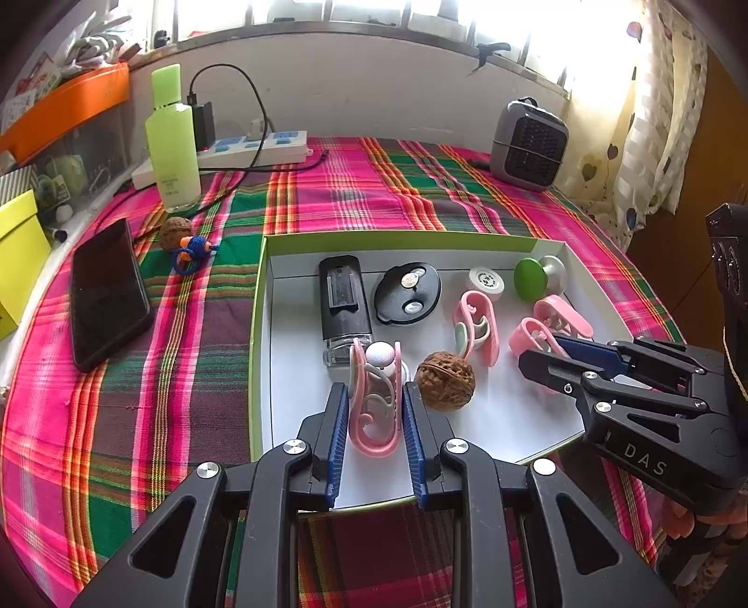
- Which side of the frame, right or left, is free of the green bottle seen at (169, 133)?
[A] left
[B] right
- B
- Rotate the picture so its right edge becomes the top. Is the green bottle seen at (169, 133) now above or below the walnut seen at (445, 379)?
[A] above
[B] below
- B
- If the walnut seen at (445, 379) stays put and the power strip seen at (286, 146) is nudged sideways toward it, is the power strip seen at (286, 146) nudged right or left?
[A] left
[B] right
- B
- Which should a helper touch first if told to work through the objects from left to right in this photo, the power strip seen at (286, 146) or the black oval fob seen at (409, 290)?
[A] the power strip
[B] the black oval fob
- A
